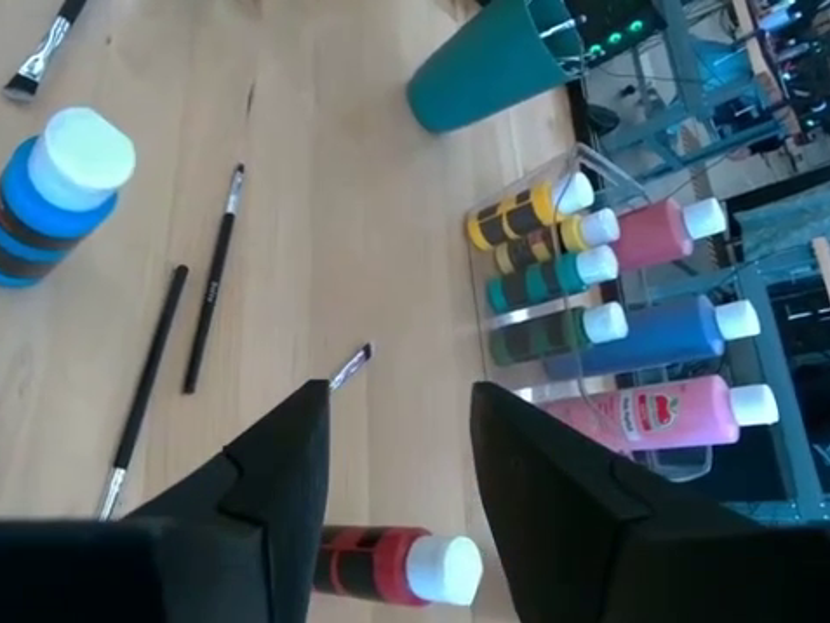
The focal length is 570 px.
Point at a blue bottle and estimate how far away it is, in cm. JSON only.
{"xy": [682, 329], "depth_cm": 43.7}
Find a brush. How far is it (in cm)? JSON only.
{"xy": [21, 87], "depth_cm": 25.6}
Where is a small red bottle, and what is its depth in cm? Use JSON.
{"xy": [404, 566], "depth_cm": 24.5}
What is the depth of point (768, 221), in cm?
337.4
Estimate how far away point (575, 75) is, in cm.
42.4
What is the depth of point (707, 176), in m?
3.688
